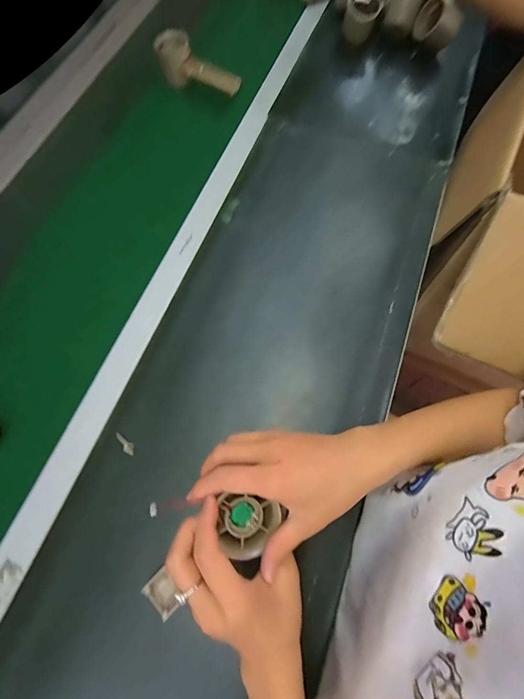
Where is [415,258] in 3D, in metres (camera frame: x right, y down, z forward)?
(0.212, -0.126, 0.455)

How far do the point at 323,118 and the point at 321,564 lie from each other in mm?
637

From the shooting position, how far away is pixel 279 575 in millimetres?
245

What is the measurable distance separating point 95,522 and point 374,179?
0.60 metres

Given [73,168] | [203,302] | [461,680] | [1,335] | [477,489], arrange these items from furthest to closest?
[73,168], [1,335], [203,302], [477,489], [461,680]

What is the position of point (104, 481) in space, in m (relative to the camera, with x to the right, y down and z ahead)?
(-0.183, 0.153, 0.381)

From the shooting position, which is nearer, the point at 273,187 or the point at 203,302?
the point at 203,302

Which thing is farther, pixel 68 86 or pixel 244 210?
pixel 68 86

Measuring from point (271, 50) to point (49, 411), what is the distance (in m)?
0.94

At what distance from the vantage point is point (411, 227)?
0.47 metres

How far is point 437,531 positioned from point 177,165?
0.76 metres

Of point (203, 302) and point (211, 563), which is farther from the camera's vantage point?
point (203, 302)

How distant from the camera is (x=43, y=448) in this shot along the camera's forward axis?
53.4cm

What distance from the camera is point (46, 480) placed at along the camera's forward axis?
368 millimetres

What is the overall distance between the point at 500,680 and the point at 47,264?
775 mm

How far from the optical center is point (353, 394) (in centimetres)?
38.2

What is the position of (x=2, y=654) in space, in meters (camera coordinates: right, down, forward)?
(-0.235, 0.277, 0.298)

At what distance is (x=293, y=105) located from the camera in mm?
550

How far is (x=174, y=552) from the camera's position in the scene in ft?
0.77

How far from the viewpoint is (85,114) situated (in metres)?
0.62

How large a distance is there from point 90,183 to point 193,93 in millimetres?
274

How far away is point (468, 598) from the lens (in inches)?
7.15

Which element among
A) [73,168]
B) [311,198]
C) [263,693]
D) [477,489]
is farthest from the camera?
[73,168]
